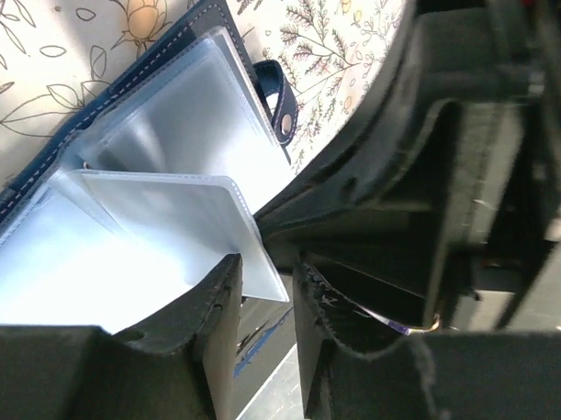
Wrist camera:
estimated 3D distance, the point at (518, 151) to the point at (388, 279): 2.5 in
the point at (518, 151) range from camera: 2.7 in
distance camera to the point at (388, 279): 4.9 in
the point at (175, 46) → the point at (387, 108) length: 3.6 in
